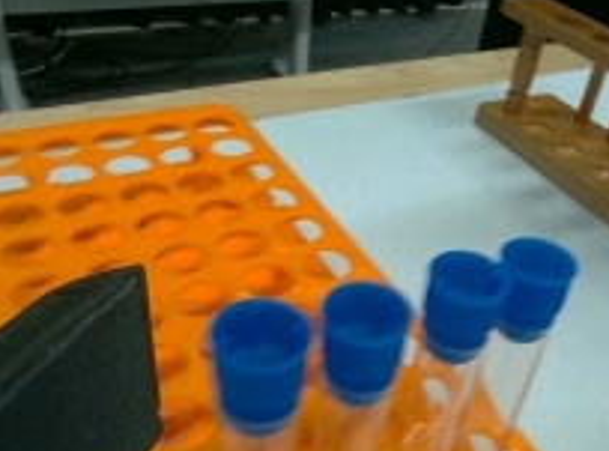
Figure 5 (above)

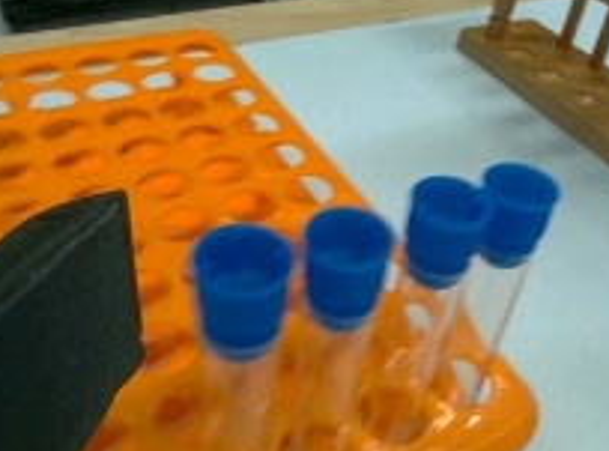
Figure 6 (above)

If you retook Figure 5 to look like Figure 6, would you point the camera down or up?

down

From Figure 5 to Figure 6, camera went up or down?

down

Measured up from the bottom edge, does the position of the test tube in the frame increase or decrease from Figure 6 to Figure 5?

decrease

